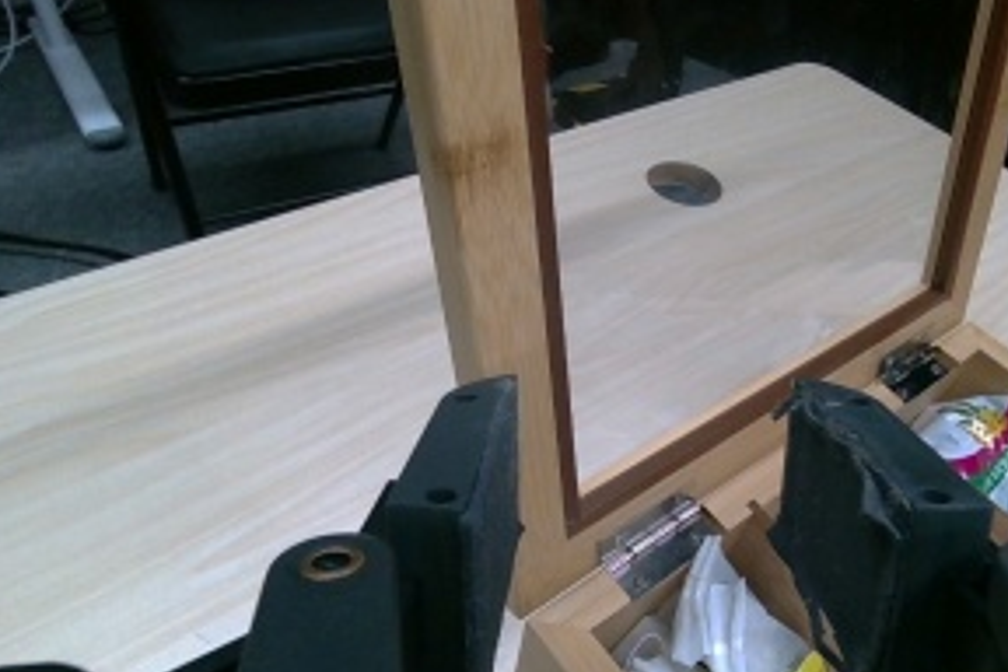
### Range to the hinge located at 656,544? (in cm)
About 22.1 cm

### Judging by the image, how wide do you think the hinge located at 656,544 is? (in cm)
About 1.8 cm

